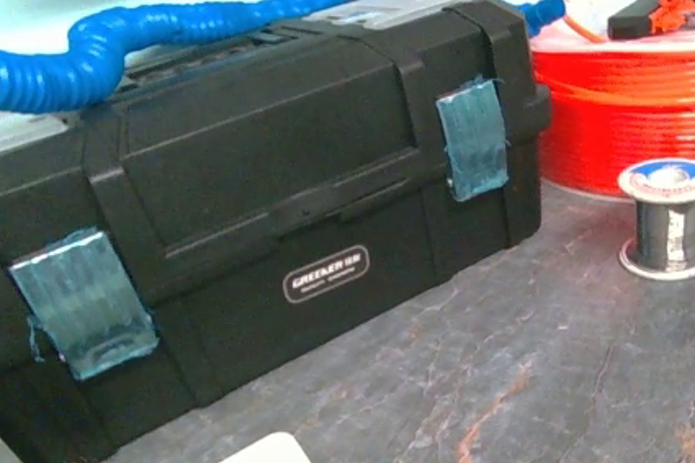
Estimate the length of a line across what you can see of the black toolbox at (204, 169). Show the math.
Actual span ≈ 22.9 cm
Edge pixels: (155, 60), (291, 357)
Span in pixels = √((291 − 155)² + (357 − 60)²) = 327 px
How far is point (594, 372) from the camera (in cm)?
38.2
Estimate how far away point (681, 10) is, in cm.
52.2
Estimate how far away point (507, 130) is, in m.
0.444
